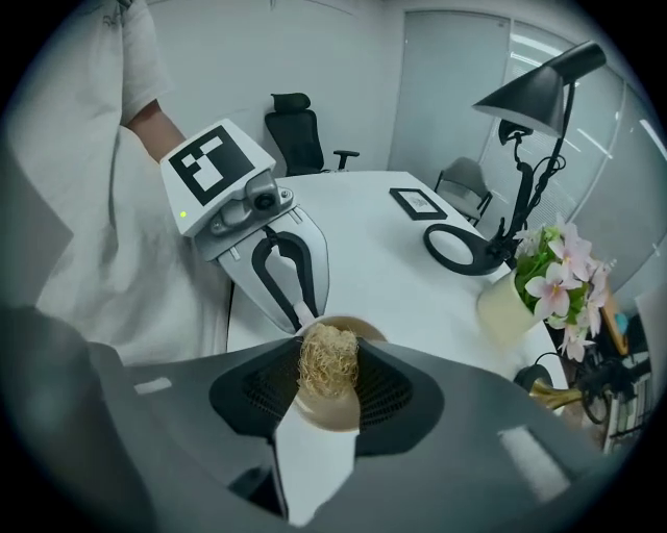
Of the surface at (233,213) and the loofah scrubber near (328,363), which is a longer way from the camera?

the surface at (233,213)

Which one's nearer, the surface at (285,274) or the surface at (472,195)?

the surface at (285,274)

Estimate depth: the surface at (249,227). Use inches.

5.1 in

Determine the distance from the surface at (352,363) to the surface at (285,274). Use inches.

7.6 in

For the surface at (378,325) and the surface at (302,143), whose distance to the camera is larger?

the surface at (302,143)

